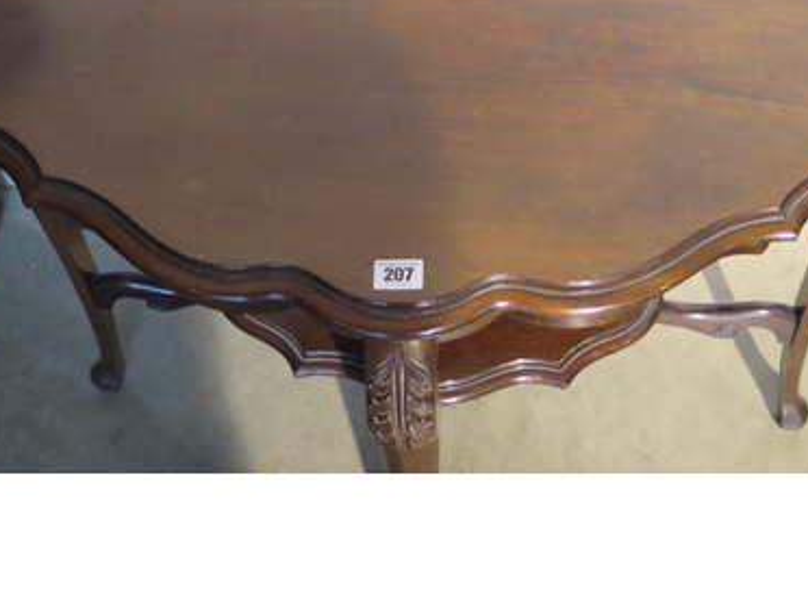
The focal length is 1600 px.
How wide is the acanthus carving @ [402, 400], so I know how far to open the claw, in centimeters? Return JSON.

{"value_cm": 5.1}

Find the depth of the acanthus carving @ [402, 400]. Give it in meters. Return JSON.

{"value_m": 1.201}

